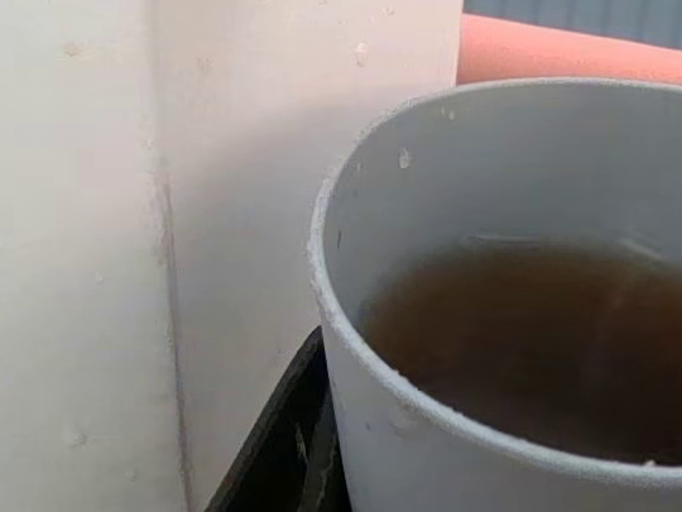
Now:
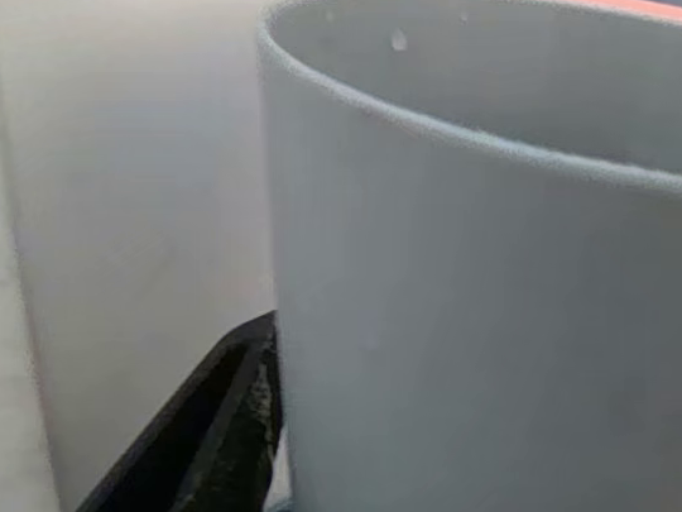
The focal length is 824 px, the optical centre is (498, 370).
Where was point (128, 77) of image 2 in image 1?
[264, 211]
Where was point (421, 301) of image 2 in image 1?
moved
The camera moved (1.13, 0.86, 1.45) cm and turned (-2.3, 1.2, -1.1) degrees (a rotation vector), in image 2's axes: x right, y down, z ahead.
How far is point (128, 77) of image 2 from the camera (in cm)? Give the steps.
Same point in image 1: (264, 211)
Lens distortion: small
Without the rotation = (264, 211) rotated by (2.3, -1.2, 1.1) degrees = (247, 171)
Parallax in x = 247 - 128 = 119 px
Pixels from centre = 247 - 498 = -251 px
Depth = (focal length · move right - pixels from centre · move ahead) / parallax = (824 · 1.13 - (-251) · 1.45) / 119 = (931.12 - (-363.95)) / 119 = 1295.07 / 119 = 10.9 cm
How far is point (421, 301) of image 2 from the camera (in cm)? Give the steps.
Same point in image 1: it moved, so can't triangulate
Depth by eye ≈ 7.1 cm
